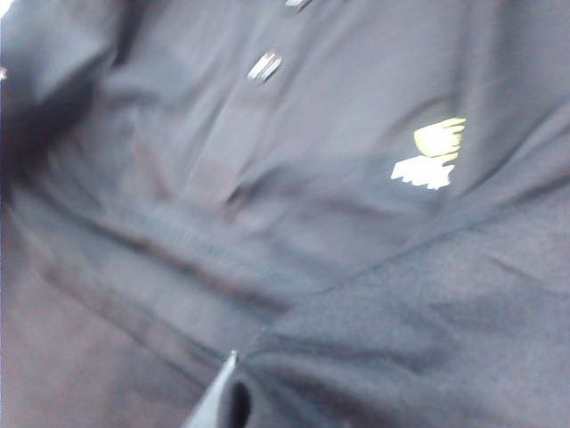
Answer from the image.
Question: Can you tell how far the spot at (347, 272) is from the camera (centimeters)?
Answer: 16.4 centimeters

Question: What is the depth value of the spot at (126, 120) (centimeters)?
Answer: 26.1 centimeters

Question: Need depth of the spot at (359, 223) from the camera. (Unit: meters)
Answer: 0.169 meters

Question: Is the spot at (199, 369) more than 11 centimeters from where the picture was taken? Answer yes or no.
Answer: yes

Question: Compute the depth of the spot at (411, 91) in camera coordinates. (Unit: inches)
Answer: 7.2 inches

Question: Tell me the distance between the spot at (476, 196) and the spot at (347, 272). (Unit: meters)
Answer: 0.057 meters

